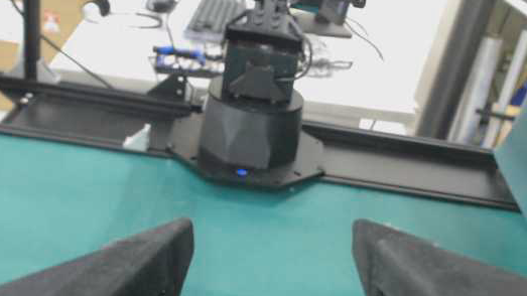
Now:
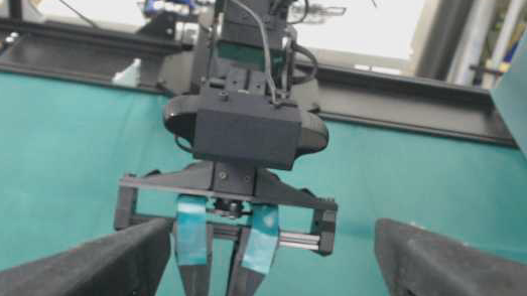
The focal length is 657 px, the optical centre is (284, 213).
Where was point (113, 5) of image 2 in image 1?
[125, 61]
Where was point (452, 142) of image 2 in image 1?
[454, 205]
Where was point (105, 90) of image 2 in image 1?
[116, 155]
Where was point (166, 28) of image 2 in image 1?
[176, 89]
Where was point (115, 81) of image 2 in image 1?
[126, 145]
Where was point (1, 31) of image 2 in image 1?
[16, 91]
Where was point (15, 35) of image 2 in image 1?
[30, 96]
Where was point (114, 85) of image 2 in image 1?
[125, 149]
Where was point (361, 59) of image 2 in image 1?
[366, 114]
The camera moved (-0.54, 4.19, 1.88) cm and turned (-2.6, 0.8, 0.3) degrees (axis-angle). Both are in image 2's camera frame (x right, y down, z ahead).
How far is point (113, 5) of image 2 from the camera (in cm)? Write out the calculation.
Match in image 1: (125, 61)
Lens distortion: small
With the camera's turn undone = (125, 61) rotated by (2.6, -0.8, -0.3) degrees = (112, 30)
Shift in y = 30 - 5 = 25 px
Pixels from centre = 30 - 213 = -183 px
Depth = (focal length * move down - pixels from centre * move ahead) / shift = (657 * 4.19 - (-183) * 1.88) / 25 = (2752.83 - (-344.04)) / 25 = 3096.87 / 25 = 123.9 cm
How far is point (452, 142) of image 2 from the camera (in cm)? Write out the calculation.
Match in image 1: (454, 205)
Lens distortion: small
With the camera's turn undone = (454, 205) rotated by (2.6, -0.8, -0.3) degrees = (444, 174)
Shift in y = 174 - 142 = 32 px
Pixels from centre = 174 - 213 = -39 px
Depth = (focal length * move down - pixels from centre * move ahead) / shift = (657 * 4.19 - (-39) * 1.88) / 32 = (2752.83 - (-73.32)) / 32 = 2826.15 / 32 = 88.3 cm
